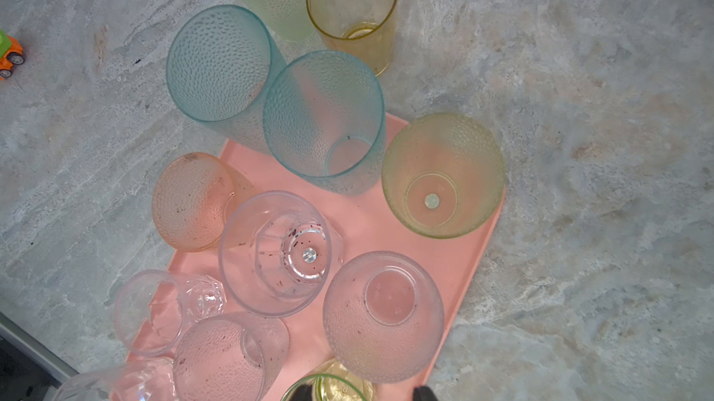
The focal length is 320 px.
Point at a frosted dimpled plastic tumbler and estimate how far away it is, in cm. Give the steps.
Pixel: (224, 63)
Endpoints: (213, 129), (236, 6)
Span in the image = √((236 - 213)² + (129 - 6)²) = 125 px
Real span ≈ 8.1 cm
Distance = focal length · real span / span in the image = 320 · 8.1 / 125 = 20.7 cm
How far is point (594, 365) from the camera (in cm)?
27.1
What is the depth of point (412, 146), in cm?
20.9
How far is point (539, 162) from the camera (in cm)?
29.3
